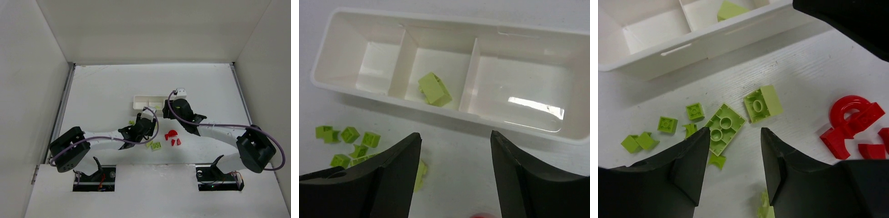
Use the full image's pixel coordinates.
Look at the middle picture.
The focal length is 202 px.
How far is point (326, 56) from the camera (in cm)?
23.5
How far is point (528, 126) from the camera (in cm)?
22.4
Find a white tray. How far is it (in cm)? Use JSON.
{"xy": [583, 94], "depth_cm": 18.7}
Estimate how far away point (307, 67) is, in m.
0.310
